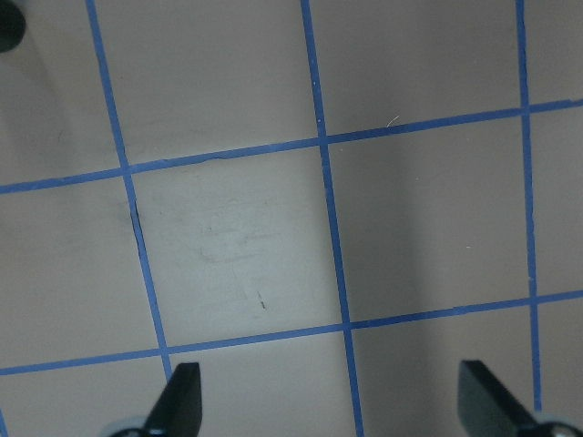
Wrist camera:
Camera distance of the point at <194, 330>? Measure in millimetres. 546 millimetres.
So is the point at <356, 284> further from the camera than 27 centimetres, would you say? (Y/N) Y.
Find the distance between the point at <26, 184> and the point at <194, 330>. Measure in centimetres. 27.4 centimetres.
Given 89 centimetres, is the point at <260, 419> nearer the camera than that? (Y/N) Y.
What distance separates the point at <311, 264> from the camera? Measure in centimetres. 53.0 centimetres.
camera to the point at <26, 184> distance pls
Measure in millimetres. 513 millimetres.
